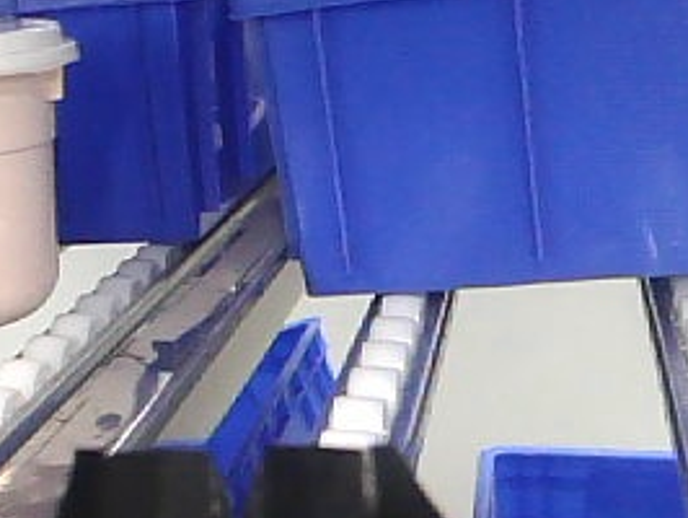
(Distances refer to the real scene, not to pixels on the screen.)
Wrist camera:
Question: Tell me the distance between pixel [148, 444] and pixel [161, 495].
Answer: 387 mm

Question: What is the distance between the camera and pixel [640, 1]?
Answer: 608 mm

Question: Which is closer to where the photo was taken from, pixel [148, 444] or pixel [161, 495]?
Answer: Pixel [161, 495]

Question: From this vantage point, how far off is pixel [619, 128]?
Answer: 633 mm

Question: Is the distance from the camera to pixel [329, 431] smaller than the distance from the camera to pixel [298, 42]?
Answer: Yes

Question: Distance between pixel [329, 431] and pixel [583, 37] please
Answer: 231 mm

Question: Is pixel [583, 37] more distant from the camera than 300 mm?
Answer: Yes

